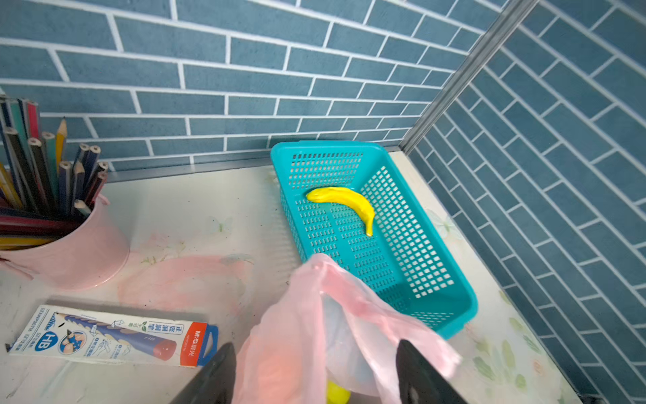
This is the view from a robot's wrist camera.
> How far is the pink pencil cup from the end of the gripper fingers? No need to be exact.
~29 cm
> What is the remaining forward travel for the fingers to reach the yellow banana? No need to be exact.
~40 cm
> Determine how far the end effector tips are from the pencil box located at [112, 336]. No need to be exact.
~31 cm
> how much do we shift the wrist sideways to center the fingers on the yellow banana
No need to be exact.
Right: 7 cm
